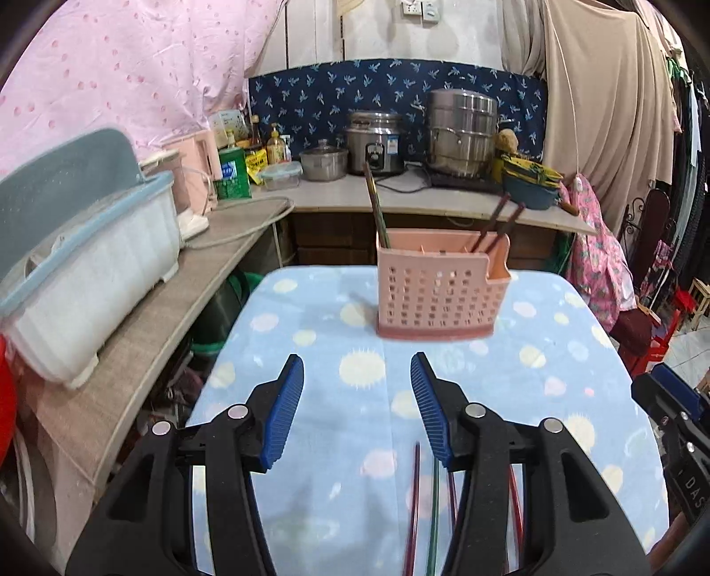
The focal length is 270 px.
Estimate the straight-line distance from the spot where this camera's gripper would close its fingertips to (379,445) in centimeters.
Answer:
19.9

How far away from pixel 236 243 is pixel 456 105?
80.9 cm

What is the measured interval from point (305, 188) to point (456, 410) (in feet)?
3.124

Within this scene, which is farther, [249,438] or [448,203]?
[448,203]

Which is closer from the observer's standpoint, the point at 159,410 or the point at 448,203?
the point at 159,410

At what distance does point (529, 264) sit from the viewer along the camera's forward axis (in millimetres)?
924

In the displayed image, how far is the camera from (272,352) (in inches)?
15.04

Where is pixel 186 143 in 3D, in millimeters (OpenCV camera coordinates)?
(-462, -394, 562)

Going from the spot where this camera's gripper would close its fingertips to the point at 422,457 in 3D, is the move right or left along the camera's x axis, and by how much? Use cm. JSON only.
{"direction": "right", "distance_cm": 7.3}

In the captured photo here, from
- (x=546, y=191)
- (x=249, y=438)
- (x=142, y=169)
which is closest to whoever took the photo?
(x=249, y=438)

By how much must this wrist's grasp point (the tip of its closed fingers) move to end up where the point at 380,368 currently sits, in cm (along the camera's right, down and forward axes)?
(3.3, 7.4, 22.4)

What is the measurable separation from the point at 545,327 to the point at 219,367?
0.534m

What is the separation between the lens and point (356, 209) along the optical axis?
0.759 meters

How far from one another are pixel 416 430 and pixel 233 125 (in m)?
1.321

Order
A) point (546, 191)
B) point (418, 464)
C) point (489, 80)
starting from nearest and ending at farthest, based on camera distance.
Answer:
point (418, 464) < point (546, 191) < point (489, 80)

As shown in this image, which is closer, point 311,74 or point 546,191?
point 546,191

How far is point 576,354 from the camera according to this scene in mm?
331

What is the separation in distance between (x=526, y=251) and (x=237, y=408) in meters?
1.078

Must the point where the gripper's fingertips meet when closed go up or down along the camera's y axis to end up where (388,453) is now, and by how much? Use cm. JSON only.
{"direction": "down", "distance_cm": 14.7}

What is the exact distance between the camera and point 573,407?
0.260m

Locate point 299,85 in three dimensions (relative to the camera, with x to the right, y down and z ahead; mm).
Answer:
(-264, -954, 1008)

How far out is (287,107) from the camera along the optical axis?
1.089 metres

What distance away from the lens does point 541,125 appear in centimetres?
88.0

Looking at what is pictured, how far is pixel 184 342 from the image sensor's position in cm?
58.6

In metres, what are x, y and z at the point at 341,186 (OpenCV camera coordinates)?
(-0.052, -0.359, 0.920)

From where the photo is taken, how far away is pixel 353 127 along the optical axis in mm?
918

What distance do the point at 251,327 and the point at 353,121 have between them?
2.847 ft
